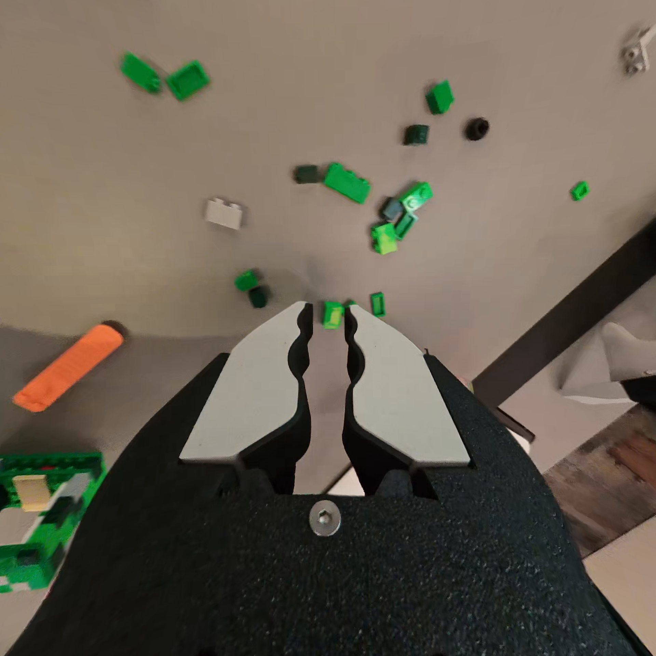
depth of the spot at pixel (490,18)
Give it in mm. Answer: 128 millimeters
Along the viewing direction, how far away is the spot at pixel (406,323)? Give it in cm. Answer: 19.6 centimeters
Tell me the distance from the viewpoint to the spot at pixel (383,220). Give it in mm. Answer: 161 millimeters
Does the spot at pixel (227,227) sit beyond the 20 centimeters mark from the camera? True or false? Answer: False
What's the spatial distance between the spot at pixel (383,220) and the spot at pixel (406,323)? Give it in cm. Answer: 7.3 centimeters
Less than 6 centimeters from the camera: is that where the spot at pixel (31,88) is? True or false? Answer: False
